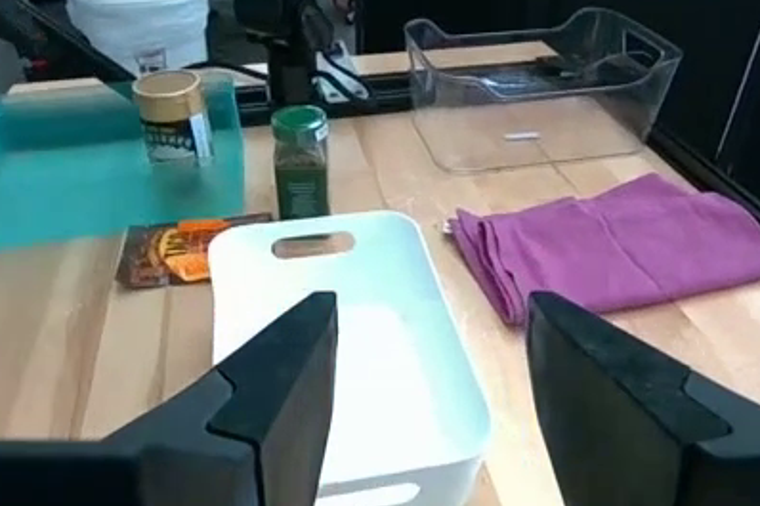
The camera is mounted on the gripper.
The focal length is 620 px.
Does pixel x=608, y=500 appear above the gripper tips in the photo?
no

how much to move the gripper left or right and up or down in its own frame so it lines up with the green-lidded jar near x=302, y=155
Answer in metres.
left by 0.064m, down by 0.077m

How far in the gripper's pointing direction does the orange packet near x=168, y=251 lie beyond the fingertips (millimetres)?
~366mm

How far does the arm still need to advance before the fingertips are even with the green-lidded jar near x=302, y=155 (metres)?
~0.374m

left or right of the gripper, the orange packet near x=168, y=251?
left

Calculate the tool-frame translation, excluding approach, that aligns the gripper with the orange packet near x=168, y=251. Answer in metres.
left by 0.176m, down by 0.156m

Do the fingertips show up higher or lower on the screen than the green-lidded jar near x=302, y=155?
lower

